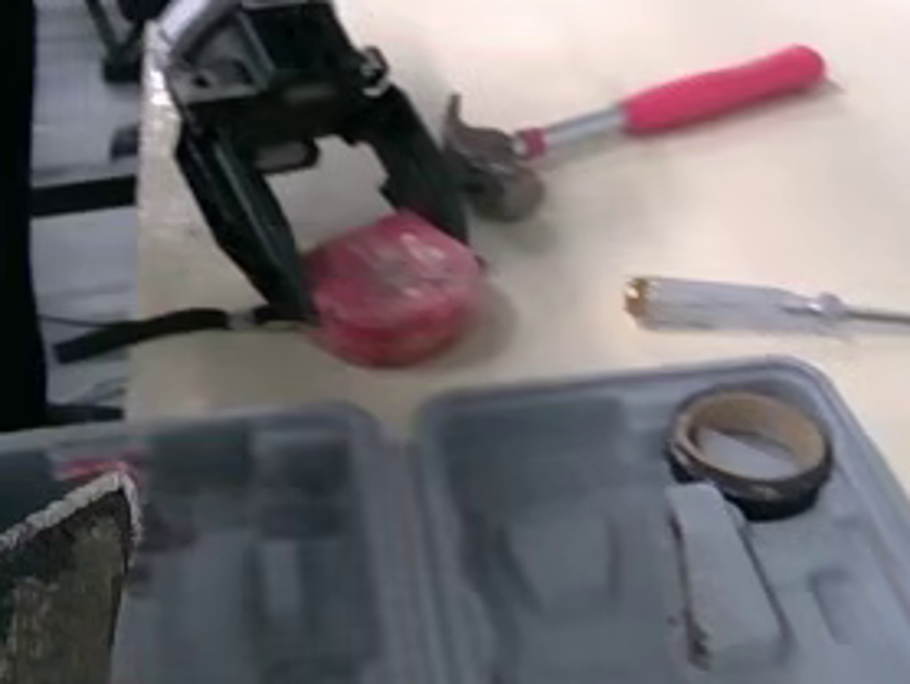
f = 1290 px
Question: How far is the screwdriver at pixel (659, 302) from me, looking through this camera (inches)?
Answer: 16.1 inches.

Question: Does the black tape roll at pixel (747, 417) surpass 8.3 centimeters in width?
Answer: No.

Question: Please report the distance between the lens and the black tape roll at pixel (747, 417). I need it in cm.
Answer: 35.1 centimeters.

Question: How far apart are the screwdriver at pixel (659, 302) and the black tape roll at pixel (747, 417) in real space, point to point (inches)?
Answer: 2.8 inches.

